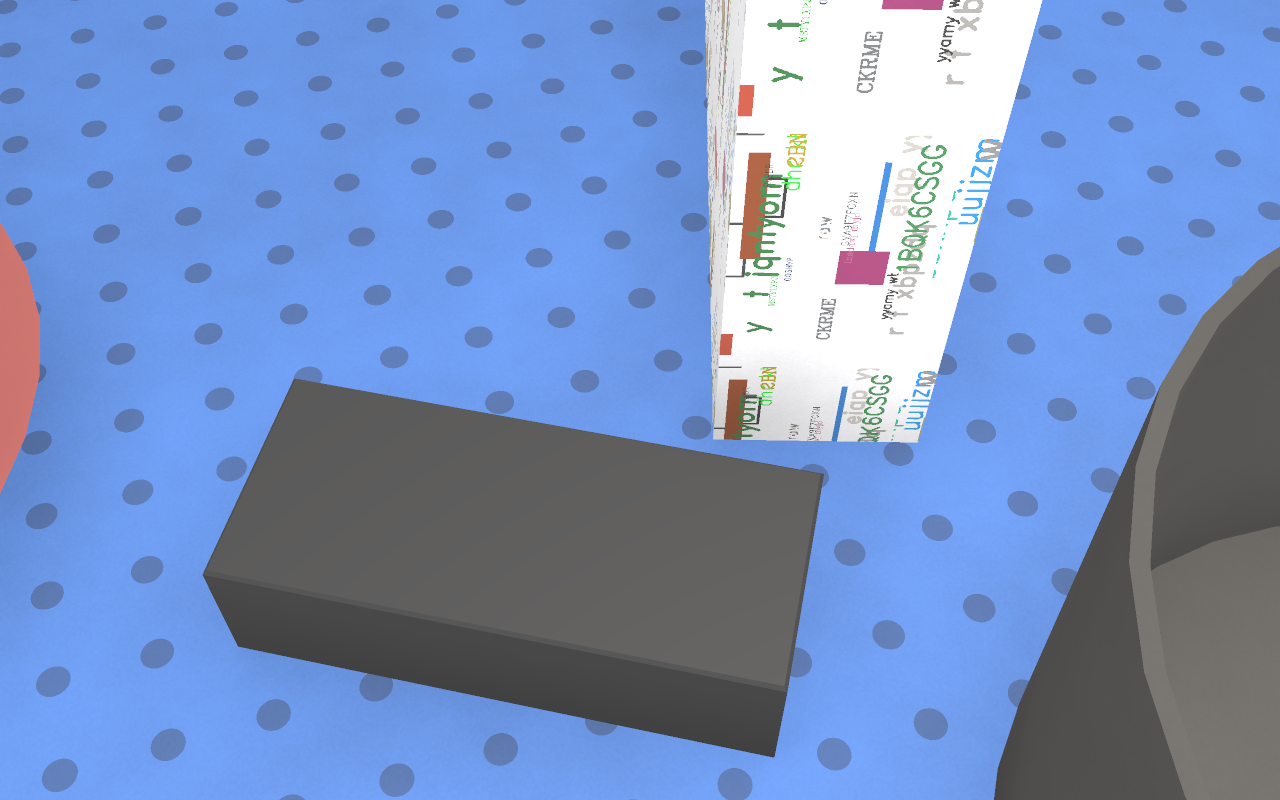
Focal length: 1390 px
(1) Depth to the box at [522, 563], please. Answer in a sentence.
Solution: The estimated depth of the box at [522, 563] from the camera is 29.3 centimeters.
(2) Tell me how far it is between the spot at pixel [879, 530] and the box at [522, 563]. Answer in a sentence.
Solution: The straight-line distance between the spot at pixel [879, 530] and the box at [522, 563] is 9.5 centimeters.
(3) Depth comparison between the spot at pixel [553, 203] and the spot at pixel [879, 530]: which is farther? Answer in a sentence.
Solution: Given the spot at pixel [553, 203] and the spot at pixel [879, 530], the farther one from the lens is the spot at pixel [553, 203].
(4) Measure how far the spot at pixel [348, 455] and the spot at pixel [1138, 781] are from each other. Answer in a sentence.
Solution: The straight-line distance between the spot at pixel [348, 455] and the spot at pixel [1138, 781] is 18.1 centimeters.
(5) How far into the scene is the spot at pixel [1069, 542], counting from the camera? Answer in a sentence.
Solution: Measured from the camera, the spot at pixel [1069, 542] is 33.7 centimeters away.
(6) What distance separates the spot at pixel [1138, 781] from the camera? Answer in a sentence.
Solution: The spot at pixel [1138, 781] appears at a camera distance of 19.6 centimeters.
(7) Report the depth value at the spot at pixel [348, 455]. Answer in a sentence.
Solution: The spot at pixel [348, 455] is at a depth of 31.0 centimeters.
